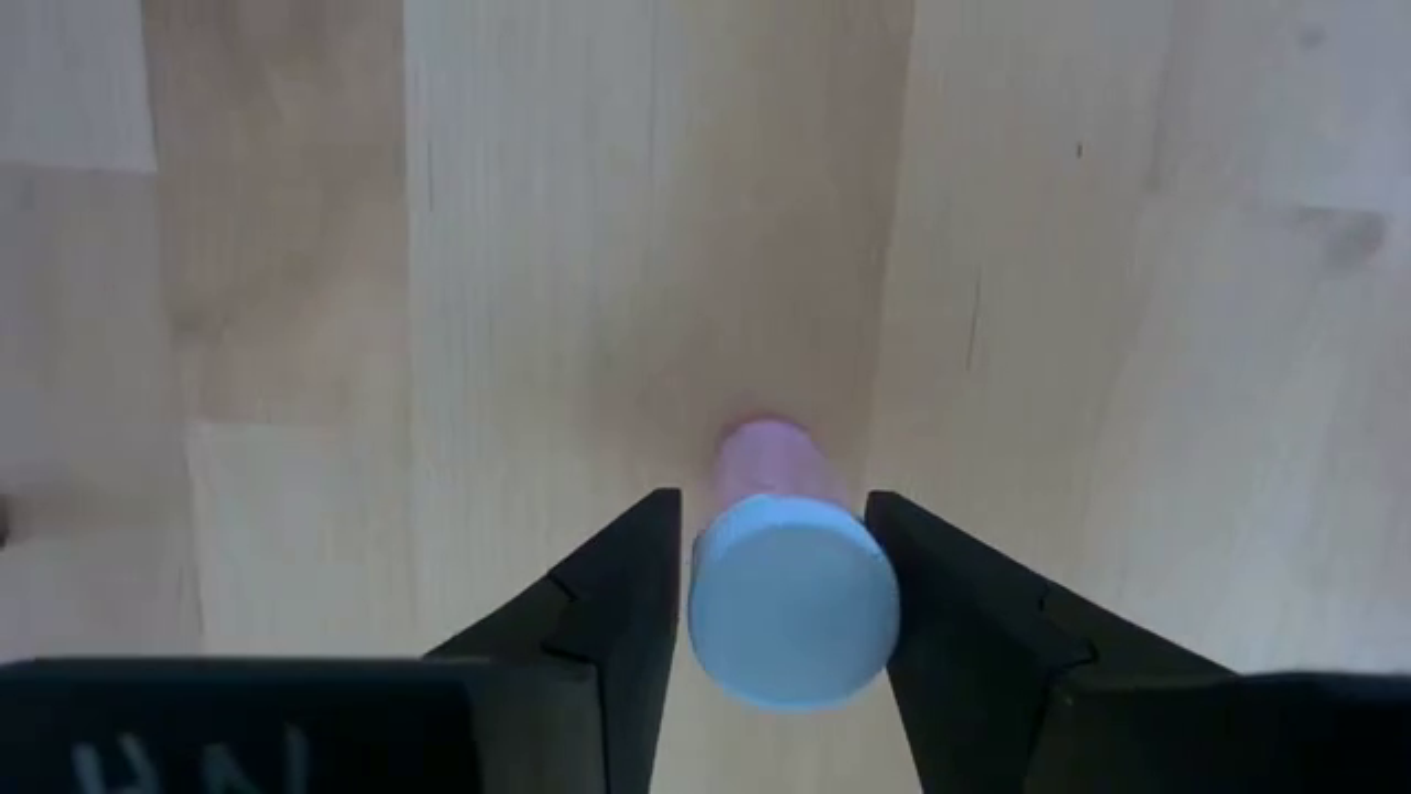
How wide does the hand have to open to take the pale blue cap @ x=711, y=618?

2.4 cm.

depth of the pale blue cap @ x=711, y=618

8.2 cm.

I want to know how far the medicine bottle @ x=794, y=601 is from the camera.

8.2 cm.

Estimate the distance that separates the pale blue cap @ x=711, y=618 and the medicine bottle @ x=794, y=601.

1.0 cm.

